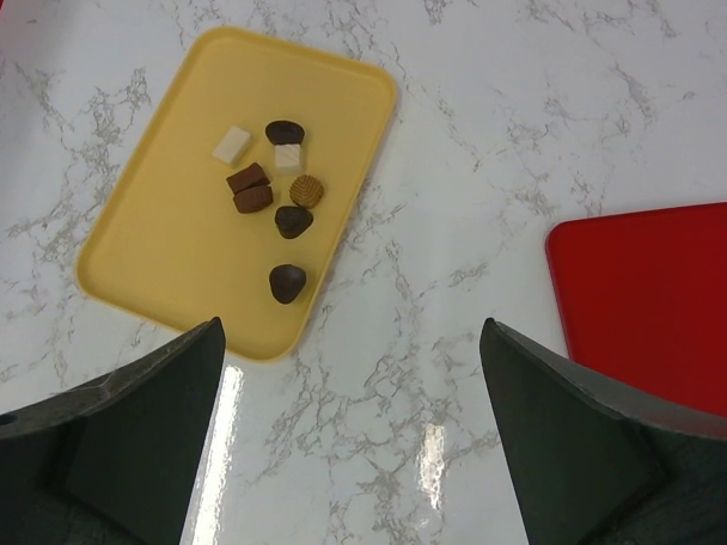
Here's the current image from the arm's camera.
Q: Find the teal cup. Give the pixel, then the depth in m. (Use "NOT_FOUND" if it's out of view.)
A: NOT_FOUND
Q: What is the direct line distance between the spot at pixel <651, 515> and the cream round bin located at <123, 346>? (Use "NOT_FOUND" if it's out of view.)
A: NOT_FOUND
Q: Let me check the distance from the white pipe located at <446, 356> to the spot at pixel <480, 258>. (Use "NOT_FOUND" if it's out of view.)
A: NOT_FOUND
